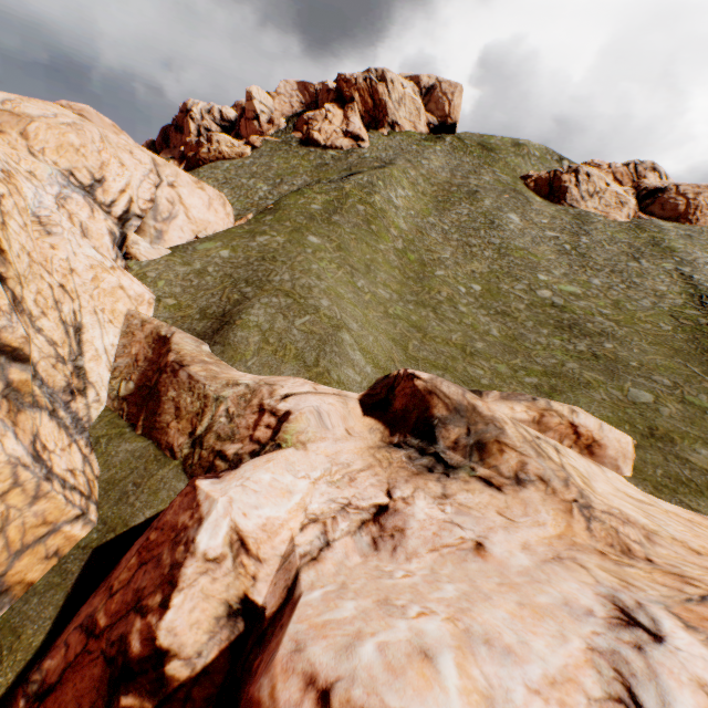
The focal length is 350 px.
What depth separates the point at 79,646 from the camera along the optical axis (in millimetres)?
8016

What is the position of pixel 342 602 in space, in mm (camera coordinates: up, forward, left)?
(-4692, 6688, 219)

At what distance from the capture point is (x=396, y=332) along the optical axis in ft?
76.2

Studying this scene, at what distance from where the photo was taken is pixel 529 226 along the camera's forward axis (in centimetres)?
4294

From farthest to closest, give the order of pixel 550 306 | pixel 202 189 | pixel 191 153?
pixel 191 153, pixel 202 189, pixel 550 306

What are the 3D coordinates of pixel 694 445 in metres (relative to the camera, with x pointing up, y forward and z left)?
(-4.22, 16.38, -15.74)

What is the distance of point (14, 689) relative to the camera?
7941 millimetres

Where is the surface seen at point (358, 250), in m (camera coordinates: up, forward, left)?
(8.77, 30.00, -0.42)

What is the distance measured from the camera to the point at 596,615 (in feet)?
20.5

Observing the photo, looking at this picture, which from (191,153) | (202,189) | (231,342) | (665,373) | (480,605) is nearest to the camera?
(480,605)

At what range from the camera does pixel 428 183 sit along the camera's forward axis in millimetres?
51812

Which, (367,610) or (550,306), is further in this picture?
(550,306)

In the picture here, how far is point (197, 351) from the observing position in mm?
16844

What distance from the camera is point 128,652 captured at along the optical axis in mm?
6699

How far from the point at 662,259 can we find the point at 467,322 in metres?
25.2

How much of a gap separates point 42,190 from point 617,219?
193ft

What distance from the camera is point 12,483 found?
9.54 meters

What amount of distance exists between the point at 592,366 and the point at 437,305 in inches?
434

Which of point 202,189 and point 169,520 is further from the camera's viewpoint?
point 202,189

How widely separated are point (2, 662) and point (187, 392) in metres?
8.69

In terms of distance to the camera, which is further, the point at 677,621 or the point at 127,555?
the point at 127,555

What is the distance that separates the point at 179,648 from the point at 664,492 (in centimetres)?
1766

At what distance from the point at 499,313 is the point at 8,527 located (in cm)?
2863
